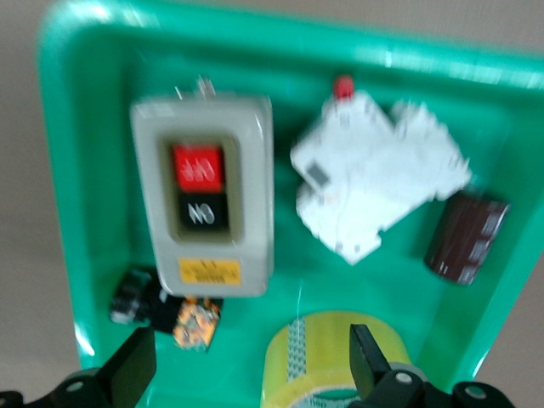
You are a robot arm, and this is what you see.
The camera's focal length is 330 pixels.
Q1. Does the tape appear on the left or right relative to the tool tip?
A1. right

